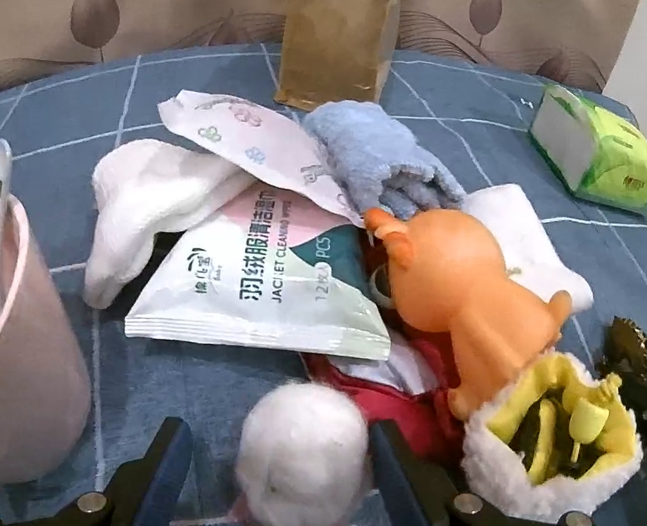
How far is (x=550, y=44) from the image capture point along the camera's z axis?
0.435m

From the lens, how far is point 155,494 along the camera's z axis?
2.86 inches

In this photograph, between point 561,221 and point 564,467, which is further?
point 561,221

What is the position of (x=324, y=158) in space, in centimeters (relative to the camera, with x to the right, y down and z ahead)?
(0.1, -4.5, 16.4)

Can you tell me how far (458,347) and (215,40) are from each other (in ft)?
1.294

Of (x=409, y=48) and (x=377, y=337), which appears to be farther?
(x=409, y=48)

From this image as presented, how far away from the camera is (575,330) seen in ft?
0.629

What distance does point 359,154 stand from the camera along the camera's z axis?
15.9cm

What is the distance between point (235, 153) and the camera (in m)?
0.131

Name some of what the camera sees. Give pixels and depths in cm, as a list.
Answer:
- blue towel (377, 170): 15.1 cm
- wipes packet (267, 286): 13.4 cm
- white pom-pom (303, 477): 9.3 cm
- orange rubber toy (459, 286): 12.5 cm

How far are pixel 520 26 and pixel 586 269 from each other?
15.18 inches

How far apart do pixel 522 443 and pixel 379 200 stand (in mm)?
102

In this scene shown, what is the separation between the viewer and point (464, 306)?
0.406 ft

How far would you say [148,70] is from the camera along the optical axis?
312 millimetres

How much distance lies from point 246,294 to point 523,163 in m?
0.269

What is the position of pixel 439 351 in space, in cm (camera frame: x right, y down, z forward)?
(4.2, 3.1, 13.6)

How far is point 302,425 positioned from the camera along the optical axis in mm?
100

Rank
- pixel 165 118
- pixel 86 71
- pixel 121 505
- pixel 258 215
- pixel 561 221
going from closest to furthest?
pixel 121 505
pixel 165 118
pixel 258 215
pixel 561 221
pixel 86 71
